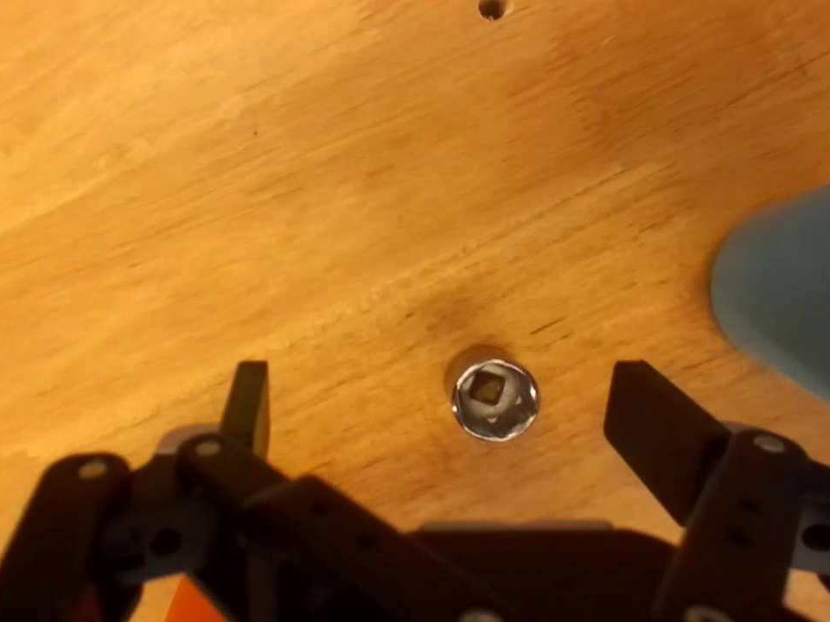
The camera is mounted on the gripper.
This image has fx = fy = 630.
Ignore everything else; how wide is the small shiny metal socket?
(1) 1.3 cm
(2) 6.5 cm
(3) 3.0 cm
(3)
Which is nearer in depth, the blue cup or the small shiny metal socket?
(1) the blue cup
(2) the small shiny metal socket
(1)
